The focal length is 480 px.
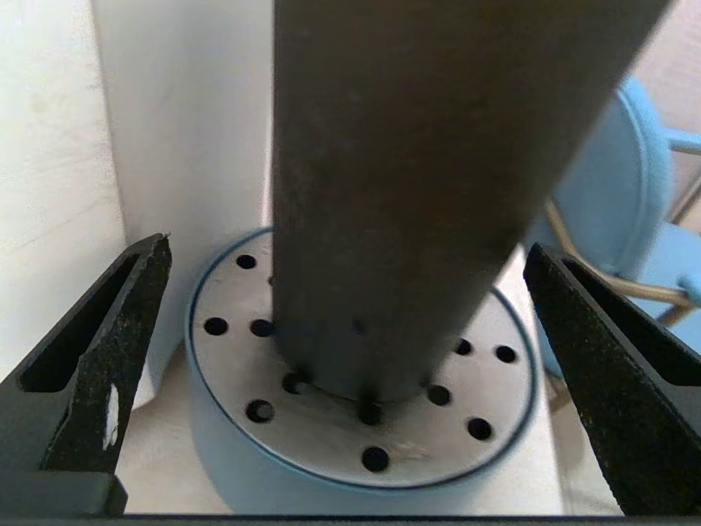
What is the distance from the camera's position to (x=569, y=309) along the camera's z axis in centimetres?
11.3

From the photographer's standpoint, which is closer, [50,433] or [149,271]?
[50,433]

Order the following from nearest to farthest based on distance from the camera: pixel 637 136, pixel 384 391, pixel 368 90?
pixel 368 90
pixel 384 391
pixel 637 136

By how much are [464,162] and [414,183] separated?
0.034 ft

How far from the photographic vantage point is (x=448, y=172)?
0.316 ft

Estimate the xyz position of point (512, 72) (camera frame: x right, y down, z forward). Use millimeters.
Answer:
(27, -32, 83)

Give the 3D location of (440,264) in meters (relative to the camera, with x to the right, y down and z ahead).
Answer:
(0.021, 0.000, 0.115)

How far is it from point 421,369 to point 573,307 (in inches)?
2.09

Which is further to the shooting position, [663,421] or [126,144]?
[126,144]

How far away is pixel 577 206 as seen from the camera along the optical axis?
69.0 cm

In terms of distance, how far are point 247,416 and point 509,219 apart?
9.4 centimetres

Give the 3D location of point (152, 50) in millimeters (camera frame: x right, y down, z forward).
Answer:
(-49, -53, 113)

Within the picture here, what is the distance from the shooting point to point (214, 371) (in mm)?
148

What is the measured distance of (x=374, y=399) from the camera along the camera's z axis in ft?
0.508

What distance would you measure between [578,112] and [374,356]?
3.16 inches

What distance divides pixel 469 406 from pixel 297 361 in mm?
61

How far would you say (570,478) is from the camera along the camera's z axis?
1040 mm

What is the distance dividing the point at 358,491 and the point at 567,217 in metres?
0.677

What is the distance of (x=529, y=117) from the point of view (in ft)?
0.294

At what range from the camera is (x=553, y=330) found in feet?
0.397

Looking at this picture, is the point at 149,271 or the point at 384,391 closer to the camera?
the point at 149,271

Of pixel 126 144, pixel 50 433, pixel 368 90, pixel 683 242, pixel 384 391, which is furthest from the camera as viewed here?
pixel 683 242

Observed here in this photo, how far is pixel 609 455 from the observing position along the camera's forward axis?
3.82 inches
